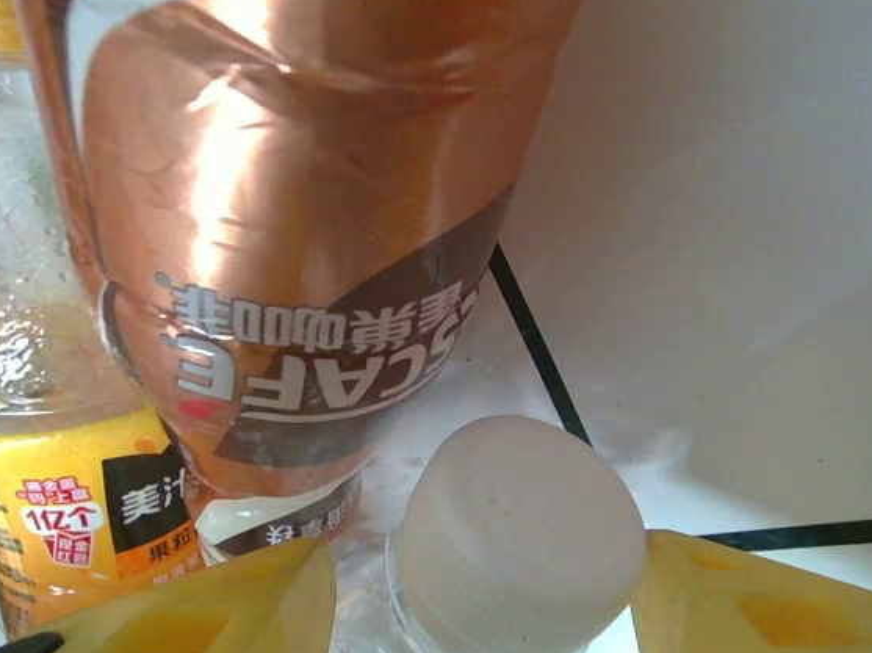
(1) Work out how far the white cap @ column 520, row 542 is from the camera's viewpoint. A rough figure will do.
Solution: That's 9 centimeters.
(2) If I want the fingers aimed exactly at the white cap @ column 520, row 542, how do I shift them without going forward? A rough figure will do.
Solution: That's 1 centimeter right and 1 centimeter up.
